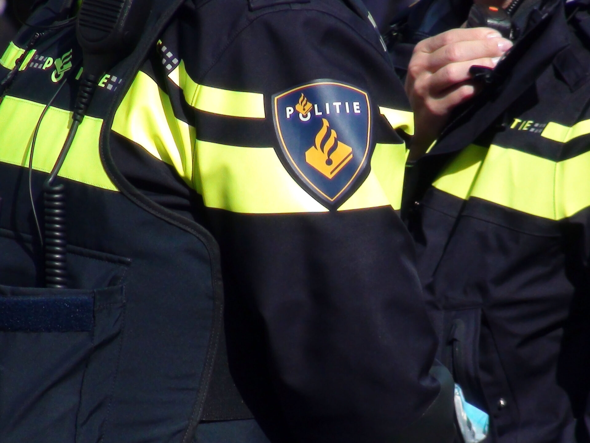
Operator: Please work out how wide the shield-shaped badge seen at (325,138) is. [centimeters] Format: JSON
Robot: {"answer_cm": 6.7}
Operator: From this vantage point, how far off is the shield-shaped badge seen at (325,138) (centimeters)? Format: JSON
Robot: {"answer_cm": 88.1}
